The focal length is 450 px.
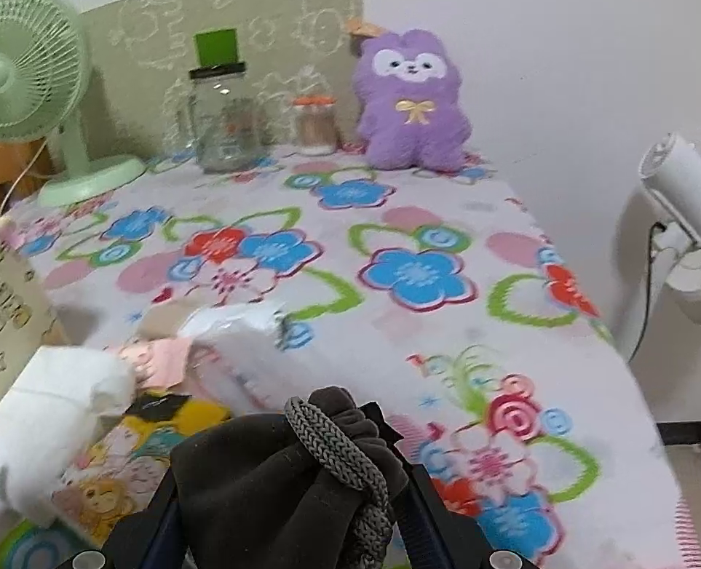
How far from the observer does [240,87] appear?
50.7 centimetres

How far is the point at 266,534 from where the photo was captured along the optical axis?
8.2 centimetres

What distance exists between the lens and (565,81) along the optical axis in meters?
0.59

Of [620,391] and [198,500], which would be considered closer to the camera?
[198,500]

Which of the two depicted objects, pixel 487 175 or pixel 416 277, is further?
pixel 487 175

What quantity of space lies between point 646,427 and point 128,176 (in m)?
0.65

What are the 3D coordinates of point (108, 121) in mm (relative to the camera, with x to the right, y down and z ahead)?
(-389, -292, 642)

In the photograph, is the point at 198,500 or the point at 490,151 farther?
the point at 490,151

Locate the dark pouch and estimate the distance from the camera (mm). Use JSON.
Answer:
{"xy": [282, 503], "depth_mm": 86}

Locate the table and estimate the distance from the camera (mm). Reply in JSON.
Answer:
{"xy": [445, 212], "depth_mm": 410}

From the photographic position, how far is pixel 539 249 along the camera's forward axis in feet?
1.16

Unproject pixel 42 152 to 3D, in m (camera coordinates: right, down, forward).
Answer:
(-0.537, -0.266, 0.648)

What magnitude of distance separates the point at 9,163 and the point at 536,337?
85.2 cm

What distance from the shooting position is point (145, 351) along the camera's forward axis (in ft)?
0.74

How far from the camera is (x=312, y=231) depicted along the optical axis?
1.229 feet

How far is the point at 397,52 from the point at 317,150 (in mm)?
177

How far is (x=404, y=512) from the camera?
0.10 metres

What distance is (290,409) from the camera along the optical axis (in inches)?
3.96
